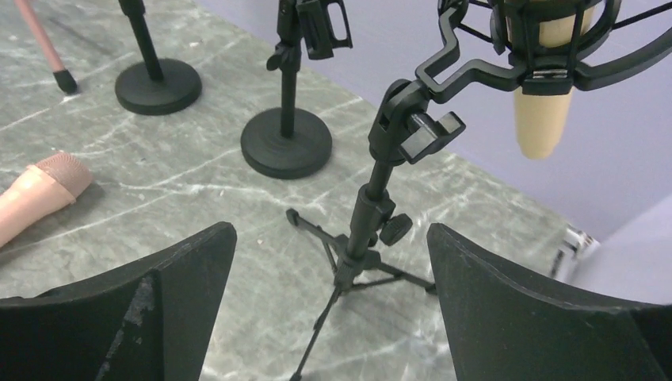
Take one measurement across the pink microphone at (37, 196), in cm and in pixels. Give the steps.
Real size ≈ 4.4 cm
Opposite edges: (22, 173), (48, 214)
Apparent size = √((48 - 22)² + (214 - 173)²) = 49 px
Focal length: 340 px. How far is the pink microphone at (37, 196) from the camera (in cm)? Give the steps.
Distance = focal length × real size / apparent size = 340 × 4.4 / 49 = 30.5 cm
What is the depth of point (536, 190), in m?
0.43
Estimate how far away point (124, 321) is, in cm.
7.6
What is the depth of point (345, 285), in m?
0.27
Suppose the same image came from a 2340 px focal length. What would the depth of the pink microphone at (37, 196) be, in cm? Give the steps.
Distance = focal length × real size / apparent size = 2340 × 4.4 / 49 = 210.1 cm
